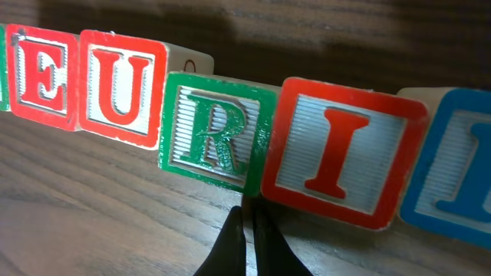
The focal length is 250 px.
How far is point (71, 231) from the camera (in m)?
0.13
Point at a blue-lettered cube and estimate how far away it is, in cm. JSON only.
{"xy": [460, 184], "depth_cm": 5.0}
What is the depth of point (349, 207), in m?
0.06
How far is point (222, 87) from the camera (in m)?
0.06
